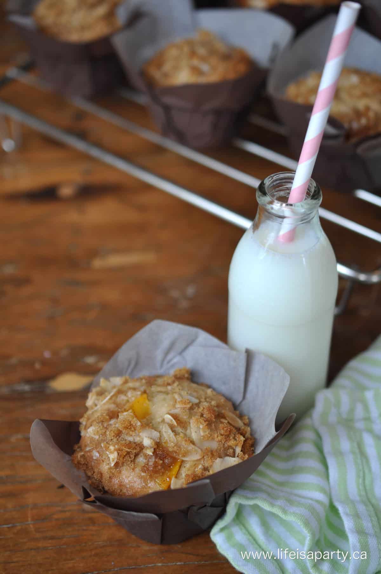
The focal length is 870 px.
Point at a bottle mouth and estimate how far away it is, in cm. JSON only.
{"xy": [282, 190], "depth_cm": 37.1}
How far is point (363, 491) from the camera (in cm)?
37.5
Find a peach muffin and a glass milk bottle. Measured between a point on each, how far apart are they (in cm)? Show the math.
Peach muffin: pixel (158, 434), depth ≈ 36.5 cm
Glass milk bottle: pixel (284, 290), depth ≈ 37.0 cm
Gap in the image plane ≈ 8.1 cm
Depth gap = 37.0 − 36.5 = 0.5 cm
Distance = √(gap in the image plane² + depth gap²) = √(8.1² + 0.5²) = 8.1 cm
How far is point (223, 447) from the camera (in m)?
0.367
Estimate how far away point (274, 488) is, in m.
0.377
